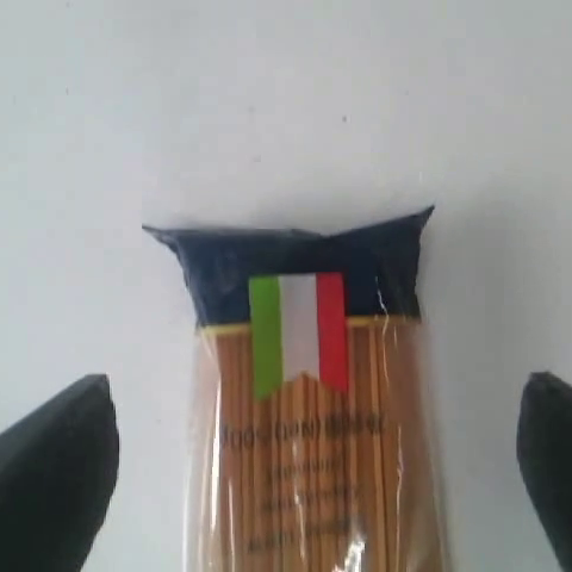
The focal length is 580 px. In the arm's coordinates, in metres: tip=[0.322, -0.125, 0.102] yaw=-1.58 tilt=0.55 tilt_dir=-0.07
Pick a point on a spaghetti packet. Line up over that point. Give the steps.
Spaghetti packet: at (309, 479)
Spot straight below the gripper: (310, 399)
Error right in the picture ≈ -0.001 m
Error up in the picture ≈ -0.023 m
Picture right, in the arm's axes = (cos(yaw), sin(yaw)) = (cos(-1.58), sin(-1.58)) = (-0.009, -1.000)
Picture up, in the arm's axes = (-sin(yaw), cos(yaw)) = (1.000, -0.009)
Move = error right × picture right + error up × picture up = -0.001 × (-0.009, -1.000) + (-0.023) × (1.000, -0.009) = (-0.023, 0.001) m
Goal = tip + move = (0.322, -0.125) + (-0.023, 0.001) = (0.299, -0.124) m
Length of the move = √((-0.023)² + 0.001²) = 0.023 m
Already lined up (within 0.02 m)? 0.023 ≥ 0.02, so no
